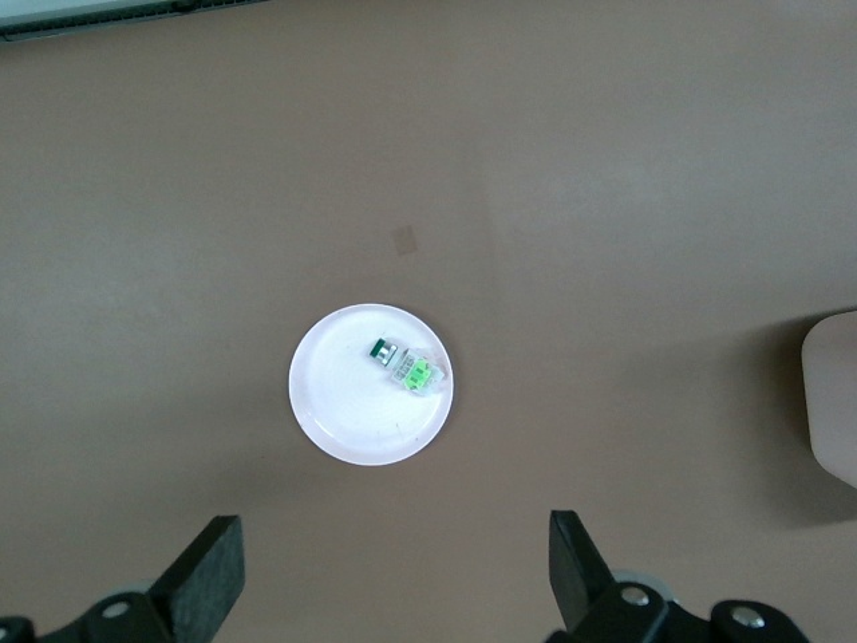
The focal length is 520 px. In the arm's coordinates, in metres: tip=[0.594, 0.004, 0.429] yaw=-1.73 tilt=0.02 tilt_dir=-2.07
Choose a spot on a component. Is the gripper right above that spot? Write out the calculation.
Component: pixel (406, 367)
Spot straight below the gripper: (418, 347)
Error right in the image ≈ -0.014 m
Error up in the image ≈ -0.019 m
Image right, in the arm's axes = (cos(yaw), sin(yaw)) = (cos(-1.73), sin(-1.73)) = (-0.159, -0.987)
Image up, in the arm's axes = (-sin(yaw), cos(yaw)) = (0.987, -0.159)
Move = error right × image right + error up × image up = -0.014 × (-0.159, -0.987) + (-0.019) × (0.987, -0.159) = (-0.017, 0.017) m
Goal = tip + move = (0.594, 0.004) + (-0.017, 0.017) = (0.577, 0.021) m
Length of the move = √((-0.017)² + 0.017²) = 0.024 m
Lined up (within 0.02 m)? 0.024 ≥ 0.02, so no
